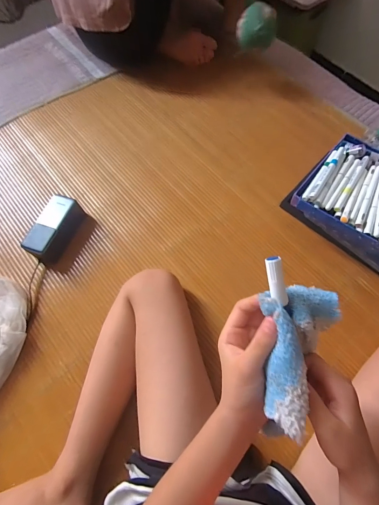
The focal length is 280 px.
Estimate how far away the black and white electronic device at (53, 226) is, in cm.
55.4
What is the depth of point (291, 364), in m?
0.186
